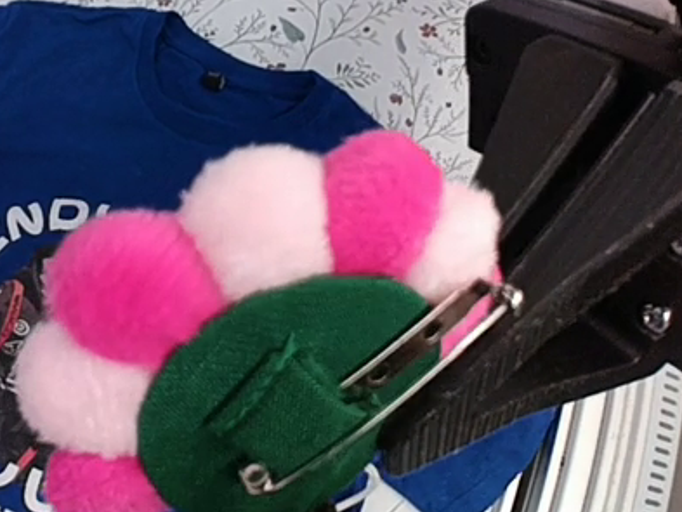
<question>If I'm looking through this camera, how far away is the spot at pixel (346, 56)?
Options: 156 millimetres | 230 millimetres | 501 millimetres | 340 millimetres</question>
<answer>501 millimetres</answer>
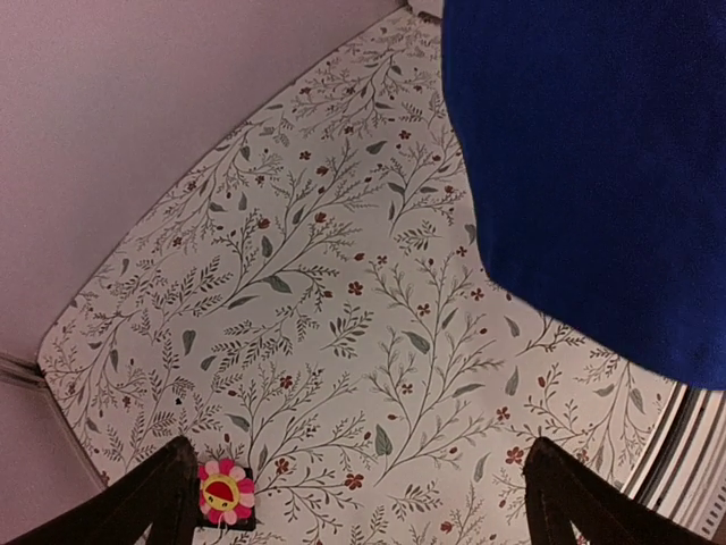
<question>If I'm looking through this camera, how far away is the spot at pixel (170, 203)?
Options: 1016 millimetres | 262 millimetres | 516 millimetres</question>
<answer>516 millimetres</answer>
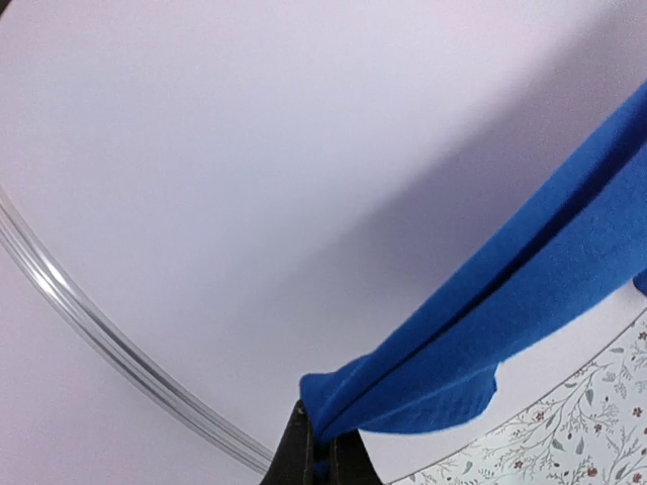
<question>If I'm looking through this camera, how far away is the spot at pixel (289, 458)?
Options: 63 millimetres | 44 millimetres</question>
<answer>63 millimetres</answer>
